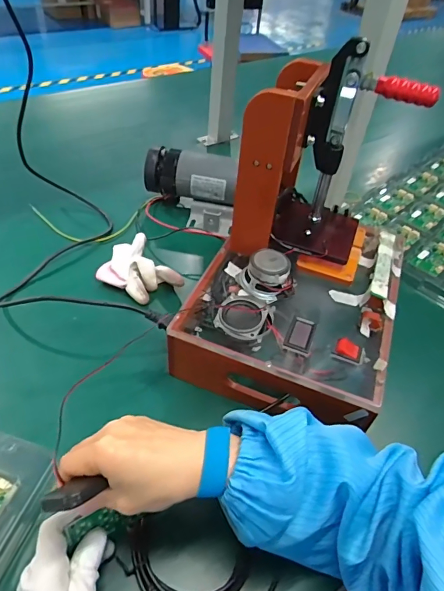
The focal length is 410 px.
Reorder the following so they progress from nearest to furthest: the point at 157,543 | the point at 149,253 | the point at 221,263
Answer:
the point at 157,543, the point at 221,263, the point at 149,253

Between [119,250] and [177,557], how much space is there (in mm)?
400

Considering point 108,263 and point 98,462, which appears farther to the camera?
point 108,263

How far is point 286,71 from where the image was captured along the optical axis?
0.484 metres

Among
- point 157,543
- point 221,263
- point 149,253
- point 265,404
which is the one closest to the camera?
point 157,543

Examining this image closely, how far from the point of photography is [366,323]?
461 mm

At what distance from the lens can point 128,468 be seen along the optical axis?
0.292 meters

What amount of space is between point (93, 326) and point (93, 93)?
1038 mm

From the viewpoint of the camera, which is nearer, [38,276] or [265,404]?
[265,404]

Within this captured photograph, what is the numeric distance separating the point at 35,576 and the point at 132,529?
9.9cm

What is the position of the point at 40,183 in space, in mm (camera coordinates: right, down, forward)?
(-333, -205, 752)

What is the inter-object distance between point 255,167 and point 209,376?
0.246m

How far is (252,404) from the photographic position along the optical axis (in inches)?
18.60

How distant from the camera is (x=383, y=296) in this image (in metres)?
0.468

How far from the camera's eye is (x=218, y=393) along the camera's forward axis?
19.19 inches

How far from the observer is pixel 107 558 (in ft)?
1.196

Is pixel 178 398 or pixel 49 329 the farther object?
pixel 49 329

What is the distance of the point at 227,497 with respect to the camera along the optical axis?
0.301 m

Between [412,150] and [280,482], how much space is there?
101.0 cm

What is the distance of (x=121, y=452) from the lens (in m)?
0.292

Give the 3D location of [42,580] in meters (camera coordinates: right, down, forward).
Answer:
(-0.130, 0.207, 0.300)

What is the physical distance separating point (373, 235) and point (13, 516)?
1.747ft

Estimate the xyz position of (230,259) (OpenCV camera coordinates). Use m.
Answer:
(0.012, -0.048, 0.545)
